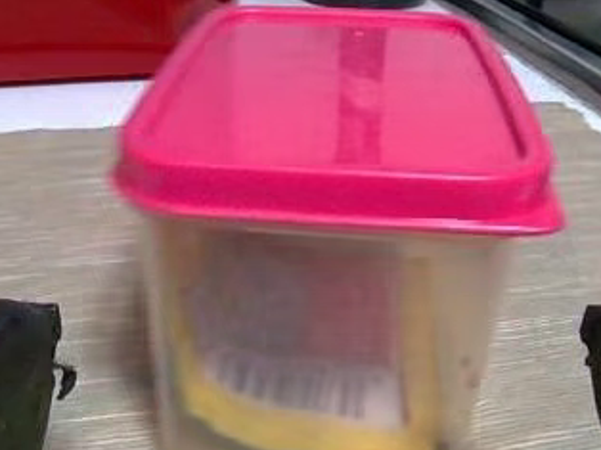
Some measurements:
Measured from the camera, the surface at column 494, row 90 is 0.132 meters away.
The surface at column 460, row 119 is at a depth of 0.118 meters.
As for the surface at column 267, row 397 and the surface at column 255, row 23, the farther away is the surface at column 255, row 23.
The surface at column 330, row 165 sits 0.100 meters from the camera.
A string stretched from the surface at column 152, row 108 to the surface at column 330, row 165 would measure 0.032 meters.
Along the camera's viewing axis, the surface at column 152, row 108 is 0.116 meters out.
